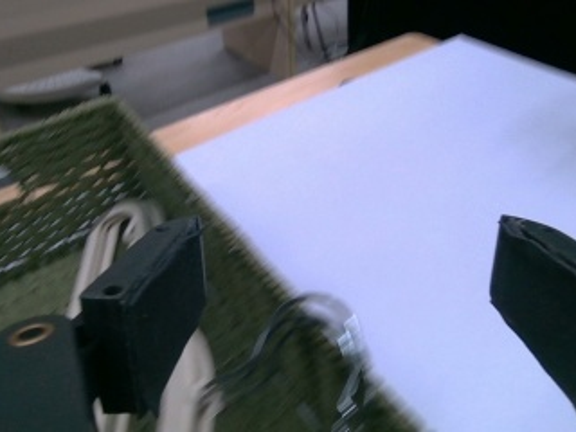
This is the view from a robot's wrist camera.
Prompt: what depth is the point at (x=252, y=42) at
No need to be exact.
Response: 194cm.

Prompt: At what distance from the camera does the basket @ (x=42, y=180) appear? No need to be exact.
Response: 31cm.

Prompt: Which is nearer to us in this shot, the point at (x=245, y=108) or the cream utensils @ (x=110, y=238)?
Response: The cream utensils @ (x=110, y=238).

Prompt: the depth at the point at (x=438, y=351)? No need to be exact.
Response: 28cm.

